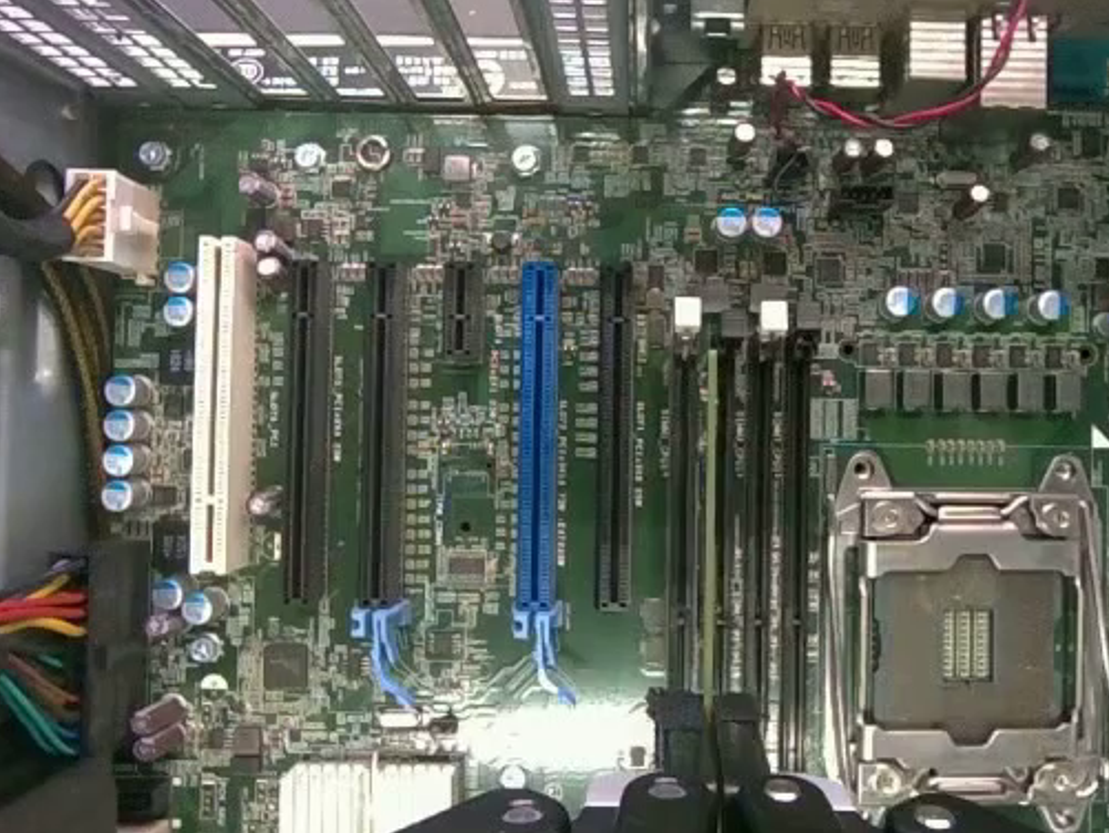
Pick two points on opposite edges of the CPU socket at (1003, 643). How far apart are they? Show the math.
True size: about 7.6 cm
Endpoints: (830, 640), (1107, 646)
Size in the image = sqrt((1107 - 830)^2 + (646 - 640)^2) = 277 px
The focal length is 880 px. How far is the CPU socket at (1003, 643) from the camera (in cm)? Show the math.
Depth = focal length * true size / size in the image = 880 * 7.6 / 277 = 24.1 cm
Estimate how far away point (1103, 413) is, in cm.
23.9
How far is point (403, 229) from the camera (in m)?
0.236
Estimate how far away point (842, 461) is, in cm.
23.6
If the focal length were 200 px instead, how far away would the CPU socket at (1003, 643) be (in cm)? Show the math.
Depth = focal length * true size / size in the image = 200 * 7.6 / 277 = 5.5 cm
